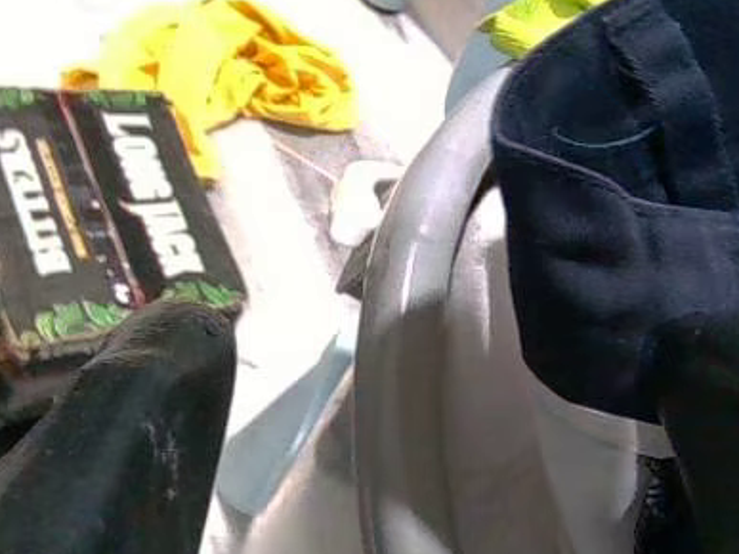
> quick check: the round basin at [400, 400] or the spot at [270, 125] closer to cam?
The round basin at [400, 400].
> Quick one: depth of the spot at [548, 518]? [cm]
12.1 cm.
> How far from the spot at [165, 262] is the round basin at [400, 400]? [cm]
54.9 cm.
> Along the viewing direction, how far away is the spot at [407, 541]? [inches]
5.2 in.
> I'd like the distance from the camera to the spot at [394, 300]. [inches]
6.2 in.
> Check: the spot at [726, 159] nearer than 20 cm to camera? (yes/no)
Yes.
